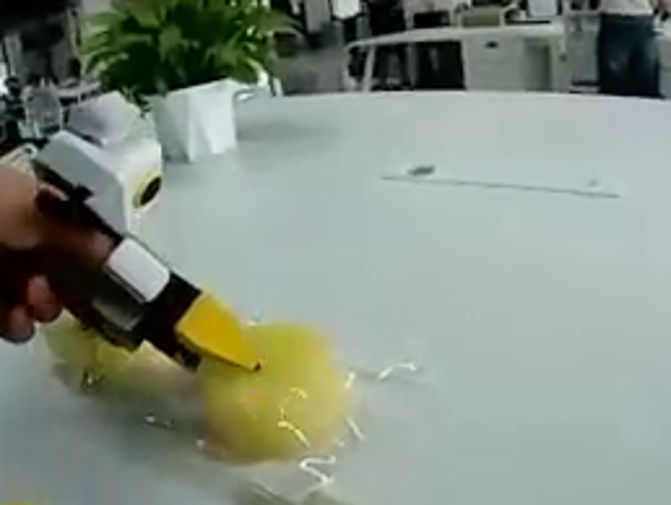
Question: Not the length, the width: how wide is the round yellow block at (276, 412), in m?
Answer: 0.077 m.

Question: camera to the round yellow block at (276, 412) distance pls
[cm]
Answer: 26.5 cm.

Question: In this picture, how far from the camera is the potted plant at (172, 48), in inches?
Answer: 30.2 in.

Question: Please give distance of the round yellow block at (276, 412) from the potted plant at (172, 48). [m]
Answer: 0.709 m.

